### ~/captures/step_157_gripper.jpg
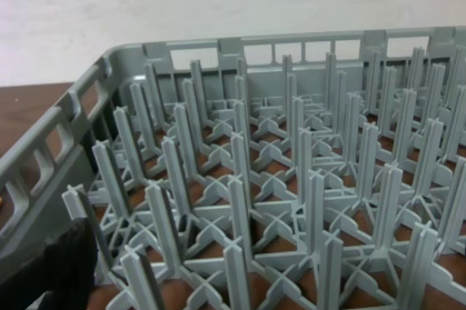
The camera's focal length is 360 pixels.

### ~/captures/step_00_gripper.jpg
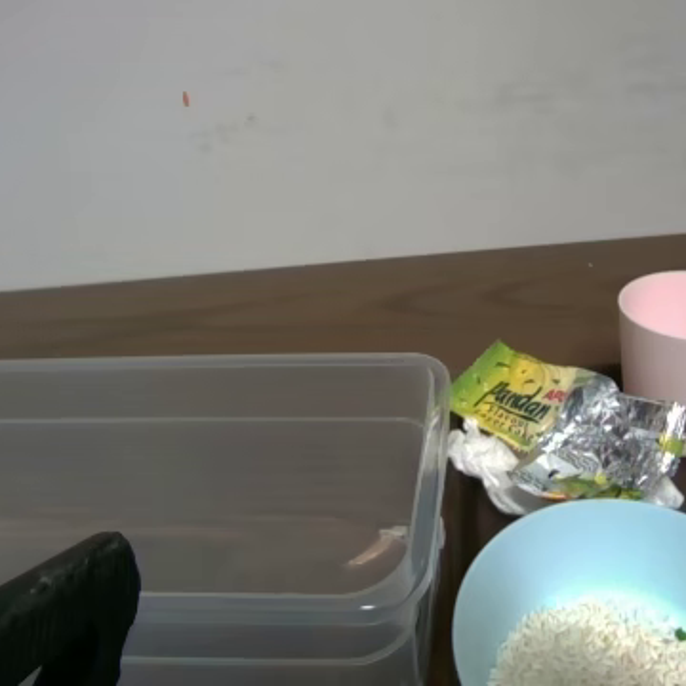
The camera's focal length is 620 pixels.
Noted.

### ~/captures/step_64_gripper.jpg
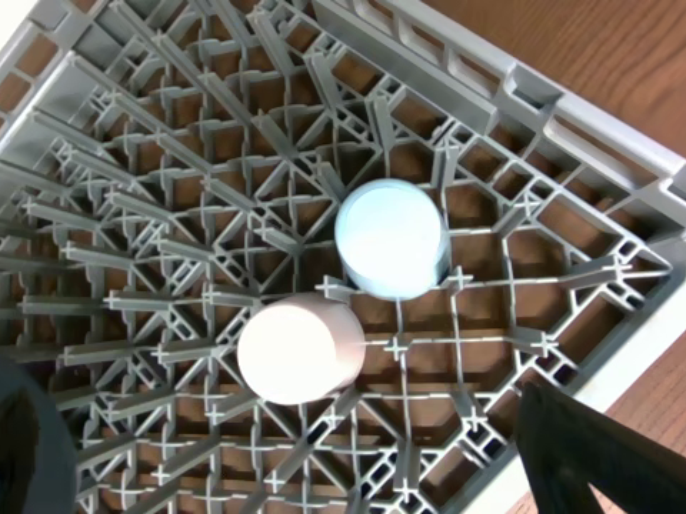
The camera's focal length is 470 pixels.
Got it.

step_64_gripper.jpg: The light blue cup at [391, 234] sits 17 centimetres from the gripper's fingertips.
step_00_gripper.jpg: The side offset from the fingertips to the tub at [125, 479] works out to 16 centimetres to the left.
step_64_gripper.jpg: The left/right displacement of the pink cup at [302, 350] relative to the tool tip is 1 centimetre to the right.
